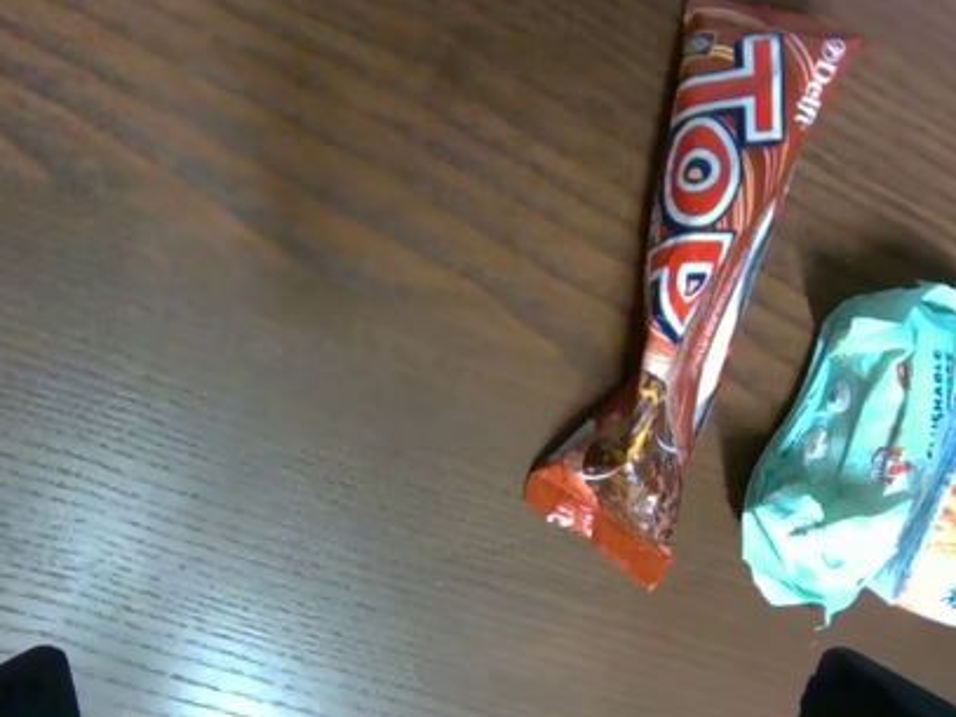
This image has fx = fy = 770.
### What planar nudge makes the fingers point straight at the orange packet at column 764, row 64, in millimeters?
Right 93 mm and up 68 mm

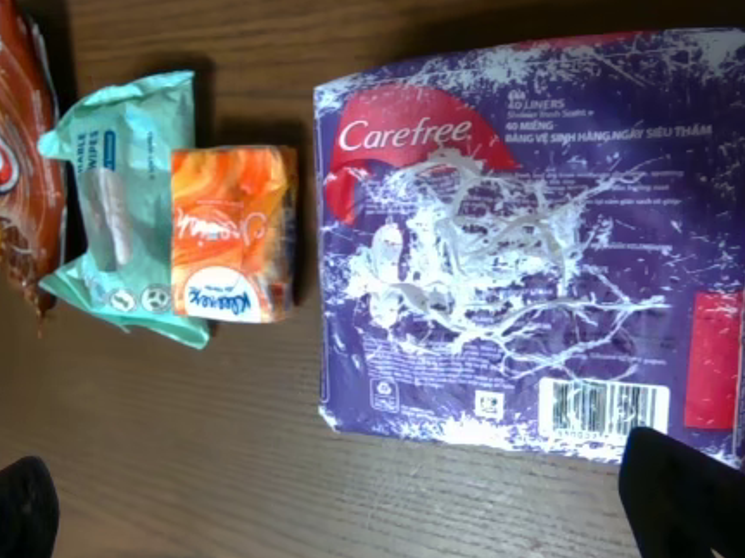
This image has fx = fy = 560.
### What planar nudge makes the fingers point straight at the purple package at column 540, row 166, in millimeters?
Right 59 mm and up 38 mm

